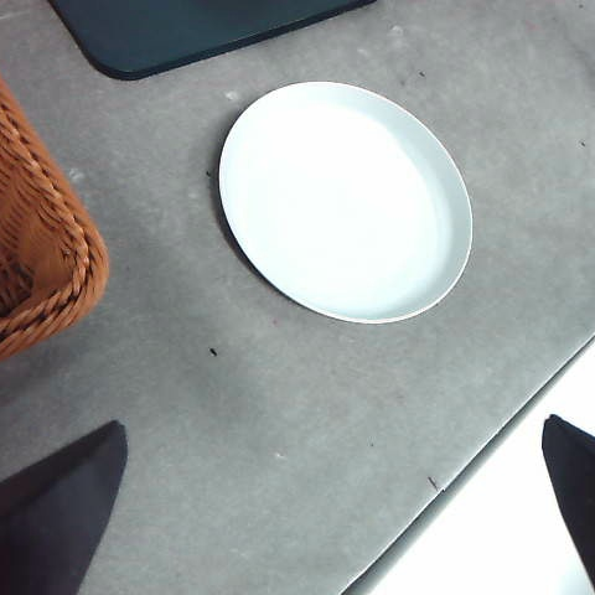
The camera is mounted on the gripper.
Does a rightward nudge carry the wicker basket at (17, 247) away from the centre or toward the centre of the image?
toward the centre
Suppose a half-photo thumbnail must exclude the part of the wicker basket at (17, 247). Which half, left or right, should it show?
right
